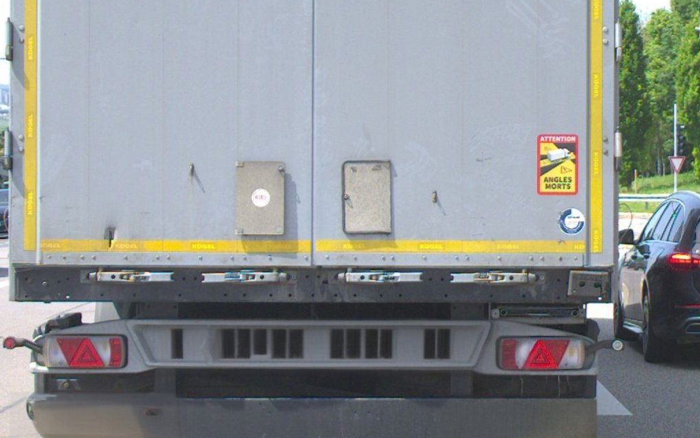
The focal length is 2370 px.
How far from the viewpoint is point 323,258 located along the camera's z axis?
9684 millimetres

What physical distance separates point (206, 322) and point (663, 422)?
16.0ft

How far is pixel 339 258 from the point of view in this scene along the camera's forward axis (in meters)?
9.67

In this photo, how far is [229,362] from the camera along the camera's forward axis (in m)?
9.94

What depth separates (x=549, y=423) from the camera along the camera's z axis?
9772mm

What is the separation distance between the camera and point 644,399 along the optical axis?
16.7 metres

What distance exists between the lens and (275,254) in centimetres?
965

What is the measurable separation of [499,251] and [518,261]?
0.10 meters

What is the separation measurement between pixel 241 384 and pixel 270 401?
1.53 feet

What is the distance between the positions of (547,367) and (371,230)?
0.92m

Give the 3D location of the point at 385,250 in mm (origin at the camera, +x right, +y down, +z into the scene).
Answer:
(147, 127, 9671)

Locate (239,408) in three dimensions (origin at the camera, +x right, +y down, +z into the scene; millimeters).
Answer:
(-491, 844, 10593)

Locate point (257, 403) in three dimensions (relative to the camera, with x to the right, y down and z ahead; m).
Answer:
(-0.42, 0.83, 10.72)

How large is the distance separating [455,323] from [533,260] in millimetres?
2681

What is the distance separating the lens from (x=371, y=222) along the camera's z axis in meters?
9.88

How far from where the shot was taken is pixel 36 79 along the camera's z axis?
975 centimetres

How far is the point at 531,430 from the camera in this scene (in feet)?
32.0
